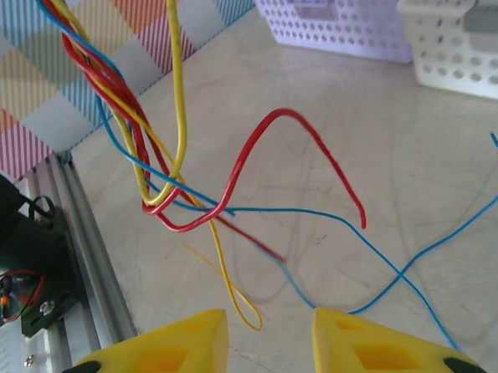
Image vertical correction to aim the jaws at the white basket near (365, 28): up
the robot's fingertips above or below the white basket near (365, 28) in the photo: below
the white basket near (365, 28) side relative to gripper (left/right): right
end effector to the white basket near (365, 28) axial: 0.328 m
